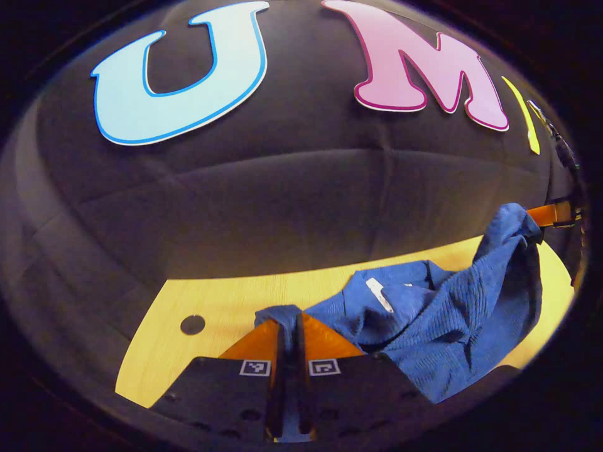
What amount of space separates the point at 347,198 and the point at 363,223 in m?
0.064

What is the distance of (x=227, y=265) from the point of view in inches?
15.27

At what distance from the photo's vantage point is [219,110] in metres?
0.207

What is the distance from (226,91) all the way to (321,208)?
0.805 feet

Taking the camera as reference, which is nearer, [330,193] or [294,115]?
[294,115]

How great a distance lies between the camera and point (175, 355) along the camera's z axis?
0.759 feet

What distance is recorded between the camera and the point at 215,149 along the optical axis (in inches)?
9.54

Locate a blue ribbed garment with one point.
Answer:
(439, 314)

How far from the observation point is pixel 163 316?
317 mm

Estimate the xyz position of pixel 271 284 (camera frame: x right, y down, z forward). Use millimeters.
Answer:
(-61, 137, 391)

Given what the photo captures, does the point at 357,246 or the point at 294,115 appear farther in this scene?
the point at 357,246

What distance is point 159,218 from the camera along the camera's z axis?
0.985 ft

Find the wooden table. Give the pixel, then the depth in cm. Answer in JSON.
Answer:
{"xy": [225, 301], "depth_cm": 36.0}

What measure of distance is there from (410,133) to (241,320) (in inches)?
18.14

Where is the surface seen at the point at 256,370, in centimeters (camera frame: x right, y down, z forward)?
(-1.9, 7.5, 6.7)

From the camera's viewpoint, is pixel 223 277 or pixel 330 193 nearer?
pixel 330 193

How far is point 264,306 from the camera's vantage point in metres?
0.341

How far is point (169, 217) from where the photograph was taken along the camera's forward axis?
302 millimetres

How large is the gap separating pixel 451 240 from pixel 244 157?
19.08 inches

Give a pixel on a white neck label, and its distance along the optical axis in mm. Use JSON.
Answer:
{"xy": [376, 291], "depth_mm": 310}
